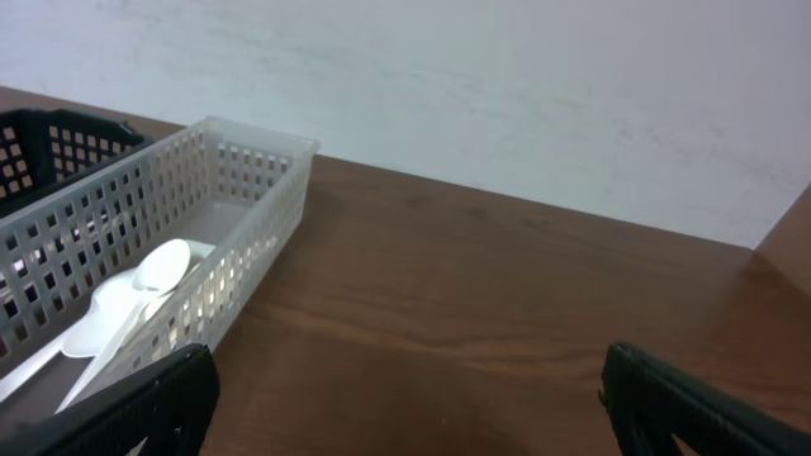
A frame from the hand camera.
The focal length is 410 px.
How far ahead along the tool axis is the black basket @ <60, 143> from the TCP?
[A] 28.5 cm
[B] 59.1 cm
-> A
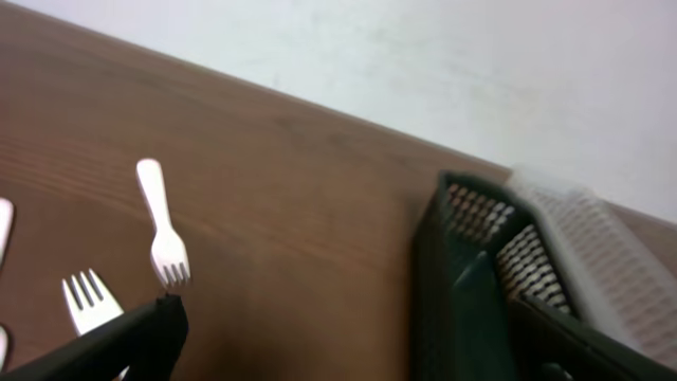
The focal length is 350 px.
How far ahead along the tool axis is the white basket @ <624, 285> from the TCP?
[A] 42.6 cm
[B] 21.4 cm
[C] 30.2 cm
-> B
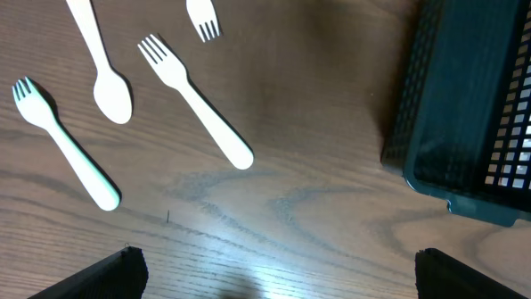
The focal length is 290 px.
How far ahead along the tool axis is the spoon @ <112, 98> from the TCP?
[A] 40.7 cm
[B] 21.6 cm
[C] 6.1 cm
[D] 11.5 cm
-> B
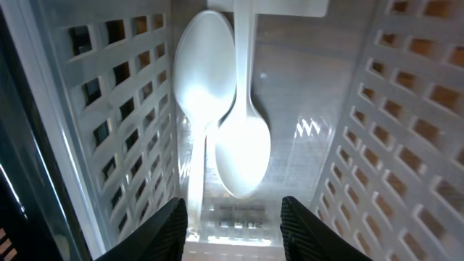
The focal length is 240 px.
How far ahead along the tool axis is the spoon @ <243, 135> from the TCP?
[A] 22.4 cm
[B] 14.6 cm
[C] 6.2 cm
[D] 9.5 cm
-> C
